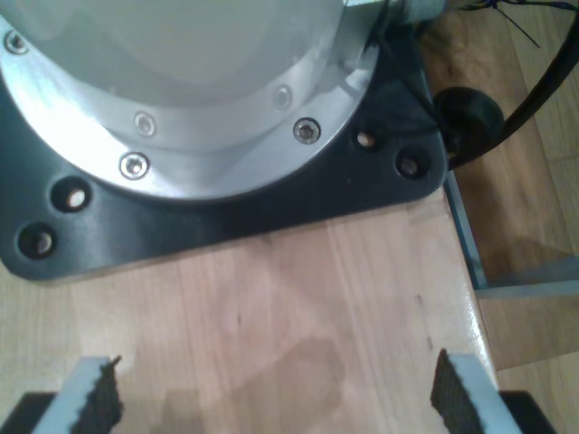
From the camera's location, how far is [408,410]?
18.2 centimetres

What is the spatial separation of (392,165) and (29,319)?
12.9cm

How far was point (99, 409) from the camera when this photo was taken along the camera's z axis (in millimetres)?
116

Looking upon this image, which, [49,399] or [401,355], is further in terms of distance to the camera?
[401,355]

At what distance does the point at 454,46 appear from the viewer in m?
1.001

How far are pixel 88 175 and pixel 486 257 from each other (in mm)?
828

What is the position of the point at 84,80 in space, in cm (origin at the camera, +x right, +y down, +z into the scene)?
(-3.6, -2.5, 9.8)

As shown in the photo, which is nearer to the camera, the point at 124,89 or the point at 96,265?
the point at 124,89

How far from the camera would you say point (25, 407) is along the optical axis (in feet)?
0.376

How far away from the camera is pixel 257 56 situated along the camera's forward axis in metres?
0.096

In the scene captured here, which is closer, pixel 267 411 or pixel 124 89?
pixel 124 89

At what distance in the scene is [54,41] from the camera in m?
0.085

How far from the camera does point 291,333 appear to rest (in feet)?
0.601

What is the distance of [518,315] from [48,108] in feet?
2.841

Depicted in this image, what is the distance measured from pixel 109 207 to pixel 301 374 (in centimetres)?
8.1

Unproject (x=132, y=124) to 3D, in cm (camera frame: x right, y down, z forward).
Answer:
(-3.4, -2.1, 11.9)

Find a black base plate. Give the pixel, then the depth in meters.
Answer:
(380, 173), 0.188 meters

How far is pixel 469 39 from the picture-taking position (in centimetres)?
100.3
